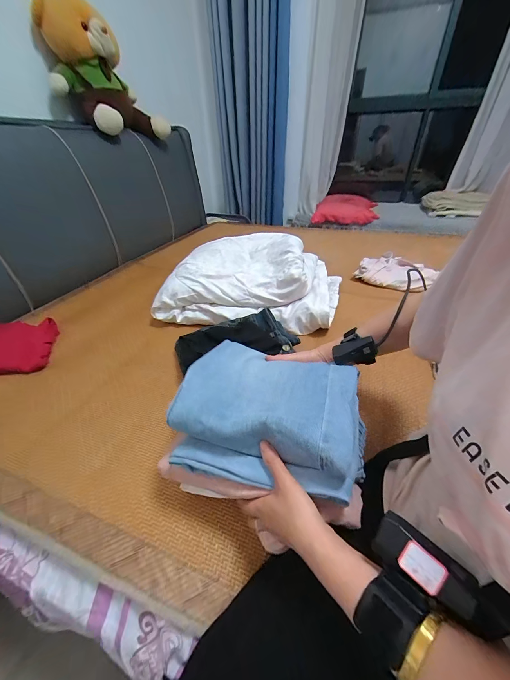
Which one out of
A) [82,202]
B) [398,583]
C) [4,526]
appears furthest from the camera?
[82,202]

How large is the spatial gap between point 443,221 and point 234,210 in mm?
1565

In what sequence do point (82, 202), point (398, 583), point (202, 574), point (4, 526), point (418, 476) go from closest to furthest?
point (398, 583), point (418, 476), point (202, 574), point (4, 526), point (82, 202)

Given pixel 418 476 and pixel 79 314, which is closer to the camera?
pixel 418 476

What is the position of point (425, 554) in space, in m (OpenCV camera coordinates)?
(0.135, 0.169, 0.207)

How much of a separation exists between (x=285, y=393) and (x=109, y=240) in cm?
141.6

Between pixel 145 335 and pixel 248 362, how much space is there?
17.43 inches

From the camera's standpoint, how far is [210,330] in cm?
64.4

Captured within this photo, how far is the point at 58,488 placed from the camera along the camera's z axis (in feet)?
1.390

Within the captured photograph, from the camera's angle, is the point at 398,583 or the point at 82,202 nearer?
the point at 398,583

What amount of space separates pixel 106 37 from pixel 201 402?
1487mm

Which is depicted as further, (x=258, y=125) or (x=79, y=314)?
(x=258, y=125)

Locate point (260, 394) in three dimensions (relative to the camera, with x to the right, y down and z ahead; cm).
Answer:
(0.8, 8.0, 38.3)

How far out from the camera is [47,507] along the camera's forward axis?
1.310 feet

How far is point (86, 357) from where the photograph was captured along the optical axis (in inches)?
26.61

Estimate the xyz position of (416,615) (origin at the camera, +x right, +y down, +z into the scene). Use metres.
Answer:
(0.118, 0.203, 0.193)

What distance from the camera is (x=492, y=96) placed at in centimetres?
174.9

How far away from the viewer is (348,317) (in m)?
1.033

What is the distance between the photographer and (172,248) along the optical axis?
53.04 inches

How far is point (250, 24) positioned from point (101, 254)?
147.0 cm

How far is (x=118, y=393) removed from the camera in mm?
571

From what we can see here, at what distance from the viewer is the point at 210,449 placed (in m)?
0.348

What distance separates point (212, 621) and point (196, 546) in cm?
7.7
